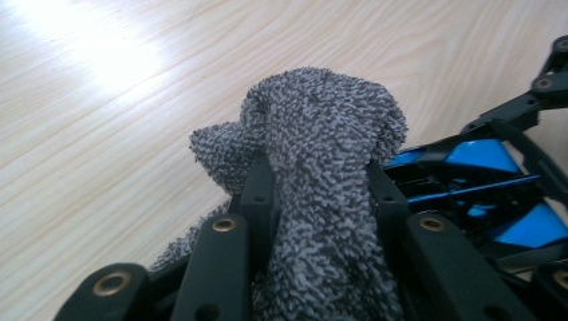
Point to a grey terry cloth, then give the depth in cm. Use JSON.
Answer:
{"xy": [322, 134], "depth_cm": 8.0}

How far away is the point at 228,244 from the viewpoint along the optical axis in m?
0.064

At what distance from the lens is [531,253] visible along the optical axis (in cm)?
11.3

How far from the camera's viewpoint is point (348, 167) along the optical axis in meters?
0.075

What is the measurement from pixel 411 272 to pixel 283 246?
0.096ft

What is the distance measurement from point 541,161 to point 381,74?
0.110 m

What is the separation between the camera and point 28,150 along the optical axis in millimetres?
157

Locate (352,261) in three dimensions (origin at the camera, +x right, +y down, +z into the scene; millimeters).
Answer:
(16, 23, 66)

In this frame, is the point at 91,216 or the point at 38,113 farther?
the point at 38,113

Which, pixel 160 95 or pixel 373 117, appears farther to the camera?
pixel 160 95

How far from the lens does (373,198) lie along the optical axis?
0.075m

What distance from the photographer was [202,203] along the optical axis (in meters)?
0.147

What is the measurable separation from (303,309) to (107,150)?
0.484 ft

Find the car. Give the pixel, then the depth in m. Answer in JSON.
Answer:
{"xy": [482, 161], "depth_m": 0.135}

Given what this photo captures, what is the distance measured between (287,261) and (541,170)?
0.432 ft

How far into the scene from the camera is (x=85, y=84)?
18.6cm

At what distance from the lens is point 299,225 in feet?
0.230

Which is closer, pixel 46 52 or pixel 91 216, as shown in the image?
pixel 91 216

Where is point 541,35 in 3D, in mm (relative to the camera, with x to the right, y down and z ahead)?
(221, -108, 249)
